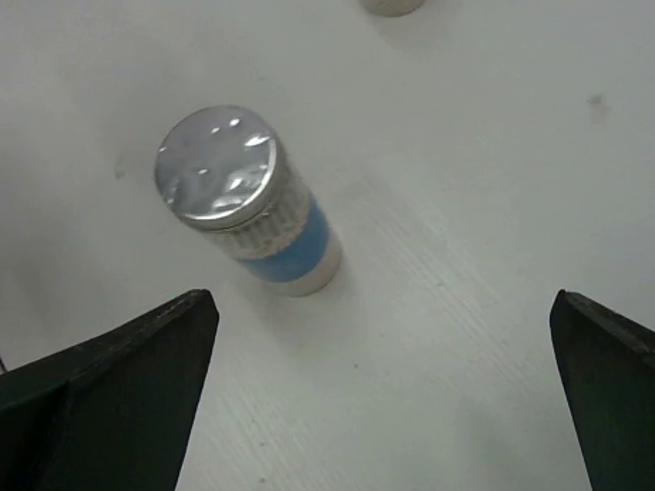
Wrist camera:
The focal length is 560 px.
Input: How far left or right of the fingertips is the silver-lidded shaker?
Output: left: 6.8 centimetres
Input: Would a 4 centimetres advance of the TCP along its approach vector fall short of the silver-lidded shaker?
Output: yes
